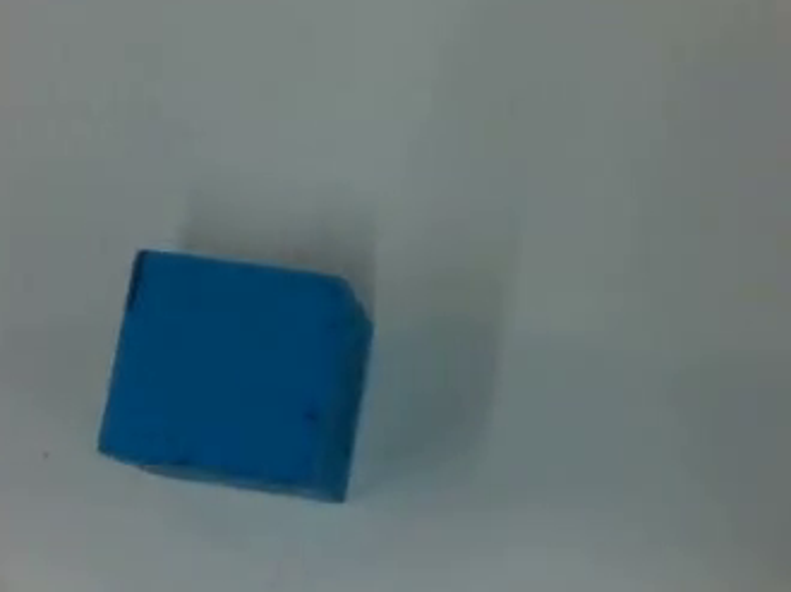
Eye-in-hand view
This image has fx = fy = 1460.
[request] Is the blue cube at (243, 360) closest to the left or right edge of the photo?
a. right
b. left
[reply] b
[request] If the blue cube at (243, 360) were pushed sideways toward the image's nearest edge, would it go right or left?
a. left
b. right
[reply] a
